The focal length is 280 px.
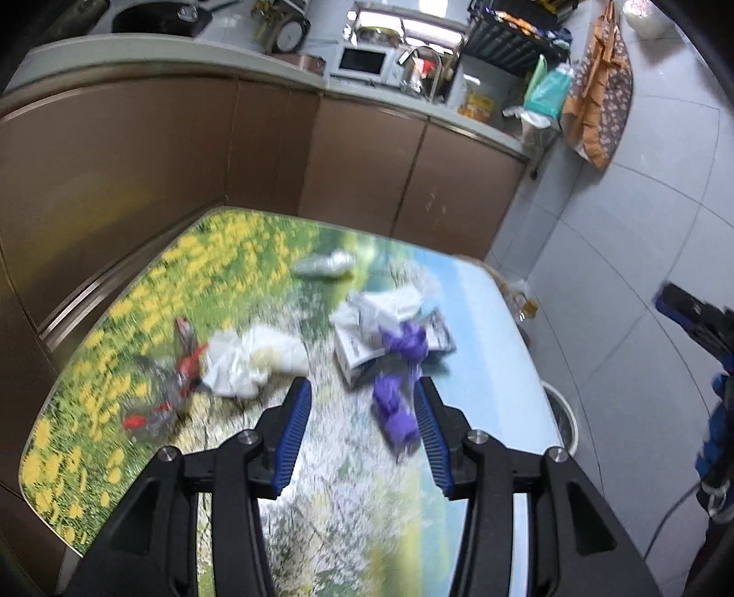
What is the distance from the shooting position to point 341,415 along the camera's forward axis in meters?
0.24

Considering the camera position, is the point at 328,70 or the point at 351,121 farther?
the point at 328,70

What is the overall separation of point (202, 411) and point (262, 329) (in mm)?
95

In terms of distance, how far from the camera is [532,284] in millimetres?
987

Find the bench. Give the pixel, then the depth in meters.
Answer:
[150, 294], 0.284 meters

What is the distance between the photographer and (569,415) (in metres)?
0.56

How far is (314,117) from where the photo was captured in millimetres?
951

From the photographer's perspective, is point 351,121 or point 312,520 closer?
point 312,520

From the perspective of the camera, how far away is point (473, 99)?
3.732 ft

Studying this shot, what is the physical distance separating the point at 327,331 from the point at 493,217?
1.08 m

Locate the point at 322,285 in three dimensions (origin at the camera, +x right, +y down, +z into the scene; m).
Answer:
(-0.056, -0.033, 0.380)

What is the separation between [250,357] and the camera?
0.707 feet

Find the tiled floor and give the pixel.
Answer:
[619, 251]

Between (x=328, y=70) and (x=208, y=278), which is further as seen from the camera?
(x=328, y=70)

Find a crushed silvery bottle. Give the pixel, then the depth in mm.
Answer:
(323,265), 376 mm

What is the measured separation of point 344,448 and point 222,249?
340 mm

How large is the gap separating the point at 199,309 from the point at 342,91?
41.68 inches

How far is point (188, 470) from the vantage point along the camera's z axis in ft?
0.21

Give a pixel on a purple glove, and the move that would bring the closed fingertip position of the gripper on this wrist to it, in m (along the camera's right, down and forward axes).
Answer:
[397,404], offset (0.029, 0.046, 0.101)

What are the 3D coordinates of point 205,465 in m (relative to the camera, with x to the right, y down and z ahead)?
(-0.048, 0.048, 0.067)

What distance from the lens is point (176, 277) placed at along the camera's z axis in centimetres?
32.0
